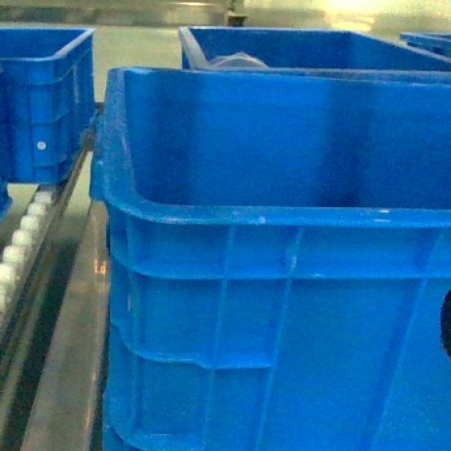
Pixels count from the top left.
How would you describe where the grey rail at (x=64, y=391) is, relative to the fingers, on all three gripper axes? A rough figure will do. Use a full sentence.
Along the gripper's own axes, the grey rail at (x=64, y=391) is offset from the fingertips by 77 millimetres left, 210 millimetres down and 148 millimetres forward.
